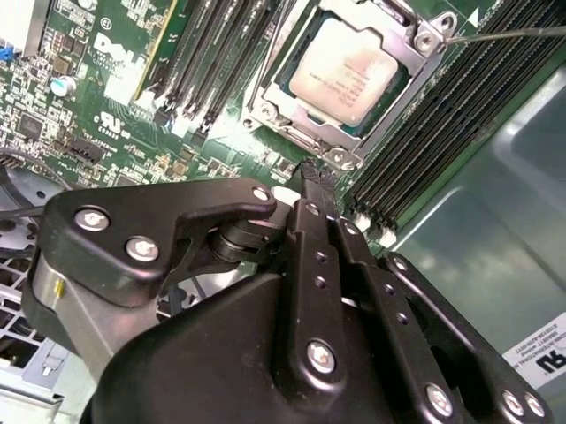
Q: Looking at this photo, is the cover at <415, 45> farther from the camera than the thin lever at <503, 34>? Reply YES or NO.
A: YES.
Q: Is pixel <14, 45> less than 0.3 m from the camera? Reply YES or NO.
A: YES.
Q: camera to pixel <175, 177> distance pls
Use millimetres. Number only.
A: 210
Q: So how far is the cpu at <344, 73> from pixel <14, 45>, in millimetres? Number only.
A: 159
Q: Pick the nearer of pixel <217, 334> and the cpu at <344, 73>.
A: pixel <217, 334>
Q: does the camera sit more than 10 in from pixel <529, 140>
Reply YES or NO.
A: NO.
